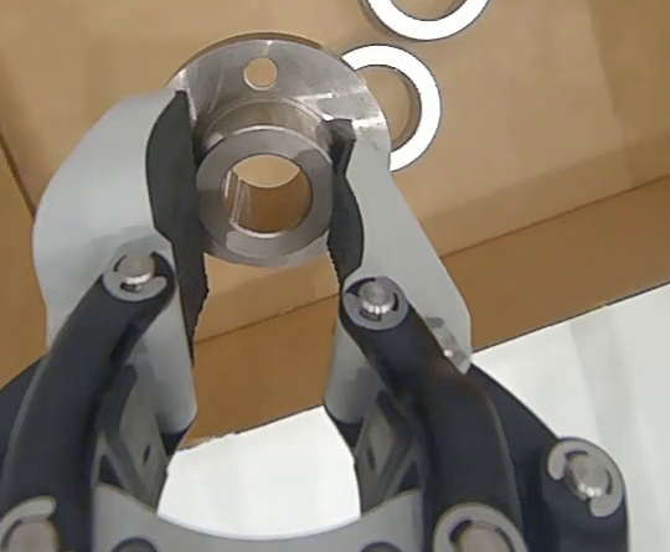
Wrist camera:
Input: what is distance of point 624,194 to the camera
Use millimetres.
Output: 261mm.
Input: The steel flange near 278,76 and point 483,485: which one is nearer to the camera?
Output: Point 483,485.
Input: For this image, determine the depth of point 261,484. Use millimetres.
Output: 296mm.
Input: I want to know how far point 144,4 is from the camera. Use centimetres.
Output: 21.4cm.
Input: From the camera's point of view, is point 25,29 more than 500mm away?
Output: No.
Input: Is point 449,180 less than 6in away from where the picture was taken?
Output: No.
